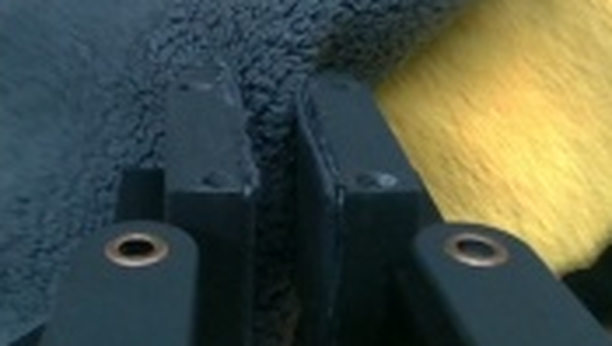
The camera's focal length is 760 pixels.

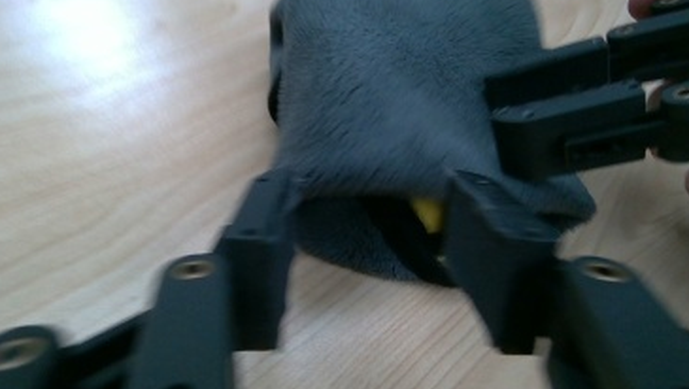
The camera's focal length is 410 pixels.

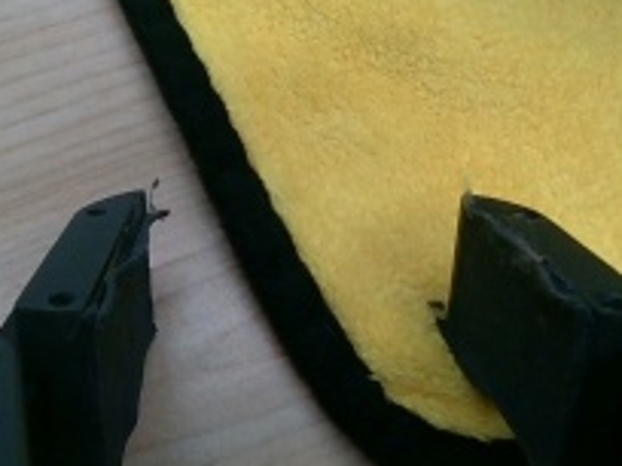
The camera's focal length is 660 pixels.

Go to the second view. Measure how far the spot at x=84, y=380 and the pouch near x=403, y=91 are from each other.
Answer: The distance is about 11.6 cm.
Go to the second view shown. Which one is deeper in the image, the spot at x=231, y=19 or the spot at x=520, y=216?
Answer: The spot at x=231, y=19, by depth.
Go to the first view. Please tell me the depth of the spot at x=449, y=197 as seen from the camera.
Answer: 10.9 cm.
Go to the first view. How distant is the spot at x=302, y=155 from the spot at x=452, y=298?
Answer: It's about 3.0 cm.
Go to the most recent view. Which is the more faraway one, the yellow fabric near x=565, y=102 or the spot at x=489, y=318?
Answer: Farther: the yellow fabric near x=565, y=102
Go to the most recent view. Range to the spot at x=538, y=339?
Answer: 7.8 cm.
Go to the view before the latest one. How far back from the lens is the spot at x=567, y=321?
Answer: 6.9 cm or so.
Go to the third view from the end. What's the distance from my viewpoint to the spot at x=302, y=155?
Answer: Looks like 9.2 cm.
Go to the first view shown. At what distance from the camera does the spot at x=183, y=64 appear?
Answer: 11.1 cm, roughly.
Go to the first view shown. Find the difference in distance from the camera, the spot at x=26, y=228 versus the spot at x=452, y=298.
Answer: That's about 4.9 cm.
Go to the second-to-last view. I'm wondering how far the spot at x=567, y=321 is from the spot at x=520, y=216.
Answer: Estimated: 2.1 cm.
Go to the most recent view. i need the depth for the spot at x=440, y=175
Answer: It's roughly 12.9 cm from the lens.
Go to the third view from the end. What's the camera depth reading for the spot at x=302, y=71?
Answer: I'd estimate 10.2 cm.
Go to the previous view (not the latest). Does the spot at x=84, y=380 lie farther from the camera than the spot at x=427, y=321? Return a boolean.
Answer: false
